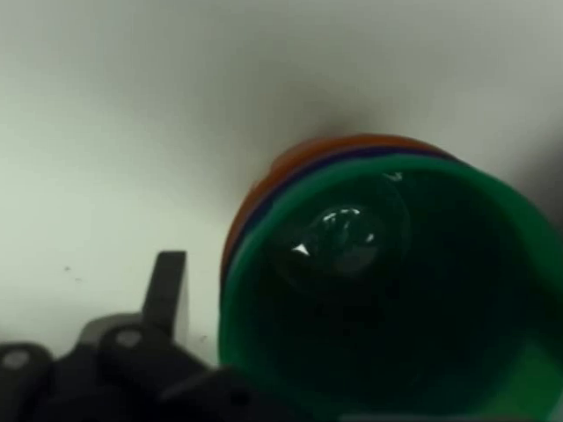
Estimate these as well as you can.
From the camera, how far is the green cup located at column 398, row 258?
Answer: About 234 millimetres.
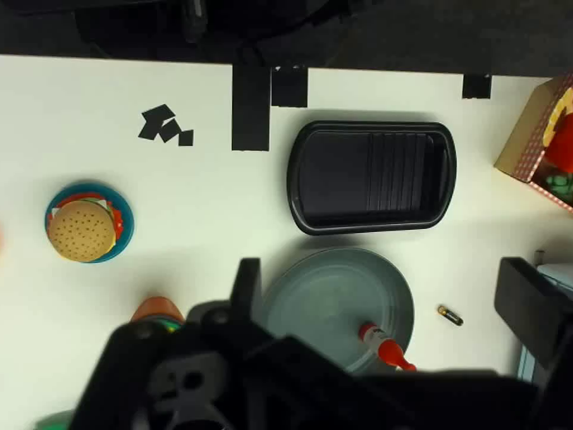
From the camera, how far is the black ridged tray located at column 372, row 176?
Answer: About 619 millimetres.
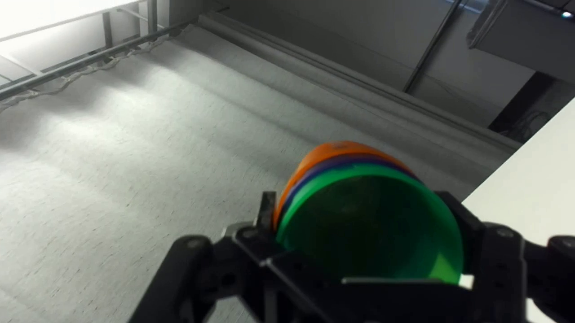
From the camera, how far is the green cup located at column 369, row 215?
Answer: About 189 millimetres.
